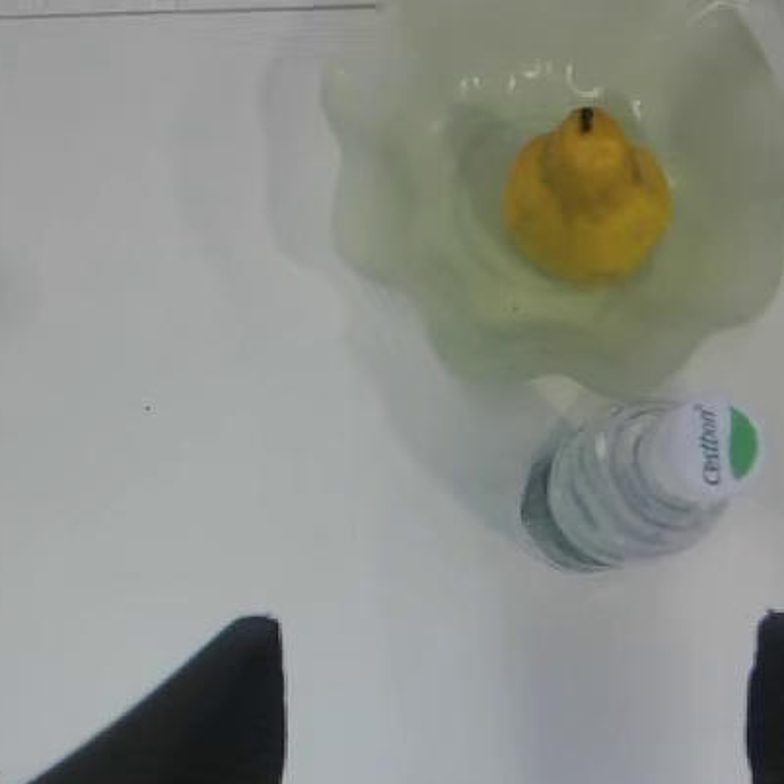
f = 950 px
1. Along the gripper's forward direction, how far do the fingertips have left to the bottle? I need it in m. Answer in JSON.
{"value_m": 0.174}
2. If you want to line up with the bottle, is it a left or a right move? Answer in JSON.
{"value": "right"}
3. Side offset from my fingertips to the pale green plate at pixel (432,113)? I need it in m. Answer in JSON. Count right as positive.
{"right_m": -0.038}
